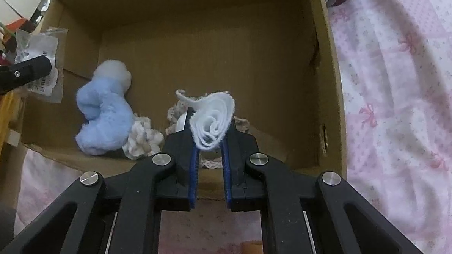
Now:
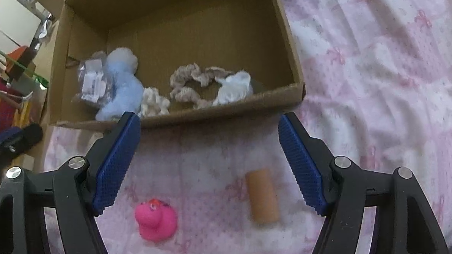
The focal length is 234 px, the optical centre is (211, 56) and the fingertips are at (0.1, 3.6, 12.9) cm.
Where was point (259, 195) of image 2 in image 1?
out of view
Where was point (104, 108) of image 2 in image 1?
[83, 133]
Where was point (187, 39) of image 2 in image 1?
[196, 63]
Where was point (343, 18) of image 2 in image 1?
[383, 68]
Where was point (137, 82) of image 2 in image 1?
[126, 108]
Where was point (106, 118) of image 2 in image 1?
[85, 147]
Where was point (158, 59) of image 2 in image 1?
[157, 80]
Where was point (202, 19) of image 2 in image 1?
[217, 40]
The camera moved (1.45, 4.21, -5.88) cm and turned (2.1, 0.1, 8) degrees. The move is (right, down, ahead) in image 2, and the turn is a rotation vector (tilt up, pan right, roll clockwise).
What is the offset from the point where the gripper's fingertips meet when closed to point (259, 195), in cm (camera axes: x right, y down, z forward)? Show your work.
In image 1: out of view, so can't triangulate
Estimated depth ~ 17.5 cm
Right of the camera ~ 4.2 cm
Down from the camera ~ 12.2 cm
Offset = (right, down, depth) - fingertips = (4.2, 12.2, 17.5) - (0.1, 3.6, 12.9) = (4.1, 8.6, 4.6) cm
Is that point where the fingertips would close? no
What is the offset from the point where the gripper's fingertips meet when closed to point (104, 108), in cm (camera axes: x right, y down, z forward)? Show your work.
In image 1: (83, 133)
Lens distortion: too large to triangulate
Estimated depth ~ 26.3 cm
Right of the camera ~ -13.3 cm
Down from the camera ~ 6.5 cm
Offset = (right, down, depth) - fingertips = (-13.3, 6.5, 26.3) - (0.1, 3.6, 12.9) = (-13.4, 2.9, 13.4) cm
Is that point where the fingertips would close? no
